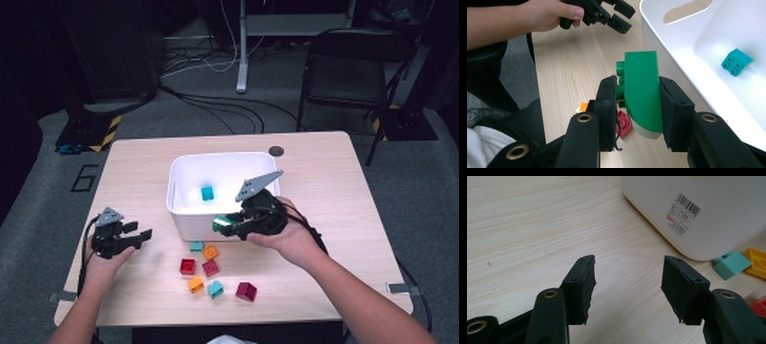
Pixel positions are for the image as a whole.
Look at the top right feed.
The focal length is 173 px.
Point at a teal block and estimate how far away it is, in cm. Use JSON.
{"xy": [736, 61], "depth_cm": 27.7}
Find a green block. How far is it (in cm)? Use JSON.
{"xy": [642, 95], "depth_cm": 9.7}
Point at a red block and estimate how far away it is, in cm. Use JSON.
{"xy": [625, 123], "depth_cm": 26.6}
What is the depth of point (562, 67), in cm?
35.7
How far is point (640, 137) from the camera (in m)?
0.262
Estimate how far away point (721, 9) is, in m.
0.273
